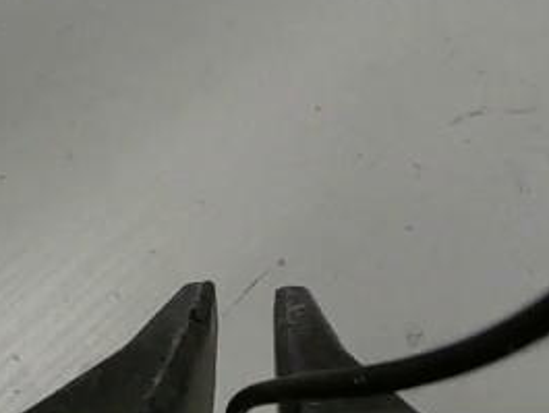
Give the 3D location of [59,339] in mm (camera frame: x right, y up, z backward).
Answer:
(-63, -39, -237)

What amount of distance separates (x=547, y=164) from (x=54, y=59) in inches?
7.49

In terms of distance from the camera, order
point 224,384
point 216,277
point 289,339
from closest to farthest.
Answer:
point 289,339 < point 224,384 < point 216,277

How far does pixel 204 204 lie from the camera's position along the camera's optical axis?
274 millimetres

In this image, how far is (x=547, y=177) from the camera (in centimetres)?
29.5

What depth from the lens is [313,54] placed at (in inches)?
12.86

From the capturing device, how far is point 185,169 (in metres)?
0.283

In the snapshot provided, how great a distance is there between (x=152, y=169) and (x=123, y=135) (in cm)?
1.9

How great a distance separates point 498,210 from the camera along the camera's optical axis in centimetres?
28.3

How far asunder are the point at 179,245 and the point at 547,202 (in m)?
0.130

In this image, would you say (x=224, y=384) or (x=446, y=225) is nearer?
(x=224, y=384)

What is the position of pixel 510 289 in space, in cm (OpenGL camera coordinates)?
(7.6, -2.7, -26.3)

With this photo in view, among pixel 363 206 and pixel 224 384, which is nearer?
pixel 224 384

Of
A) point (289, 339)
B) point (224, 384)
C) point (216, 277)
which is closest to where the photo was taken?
point (289, 339)

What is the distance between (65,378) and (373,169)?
0.128 metres

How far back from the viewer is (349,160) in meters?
0.292

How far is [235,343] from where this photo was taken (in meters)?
0.242

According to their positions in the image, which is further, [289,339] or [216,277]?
[216,277]

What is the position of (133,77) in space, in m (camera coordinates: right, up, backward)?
(-0.054, 0.049, -0.310)

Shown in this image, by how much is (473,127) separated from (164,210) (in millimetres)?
122

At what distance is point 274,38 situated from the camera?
331 millimetres

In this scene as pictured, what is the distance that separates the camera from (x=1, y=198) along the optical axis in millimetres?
269

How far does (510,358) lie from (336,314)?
0.178 feet
